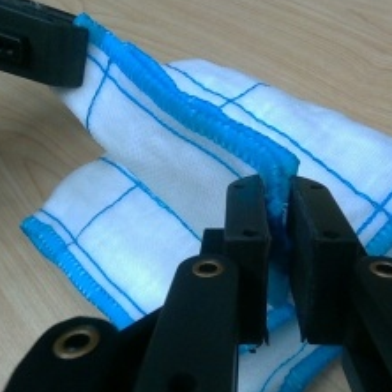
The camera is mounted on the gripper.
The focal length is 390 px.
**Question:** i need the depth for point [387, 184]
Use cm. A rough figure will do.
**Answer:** 13 cm

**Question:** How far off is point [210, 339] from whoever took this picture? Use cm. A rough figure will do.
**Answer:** 5 cm

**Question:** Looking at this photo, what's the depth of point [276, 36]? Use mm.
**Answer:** 257 mm

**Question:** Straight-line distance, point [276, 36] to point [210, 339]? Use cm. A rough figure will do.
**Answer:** 25 cm

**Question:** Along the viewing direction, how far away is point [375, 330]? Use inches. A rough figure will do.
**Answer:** 2 in

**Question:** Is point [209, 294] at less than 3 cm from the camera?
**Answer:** no

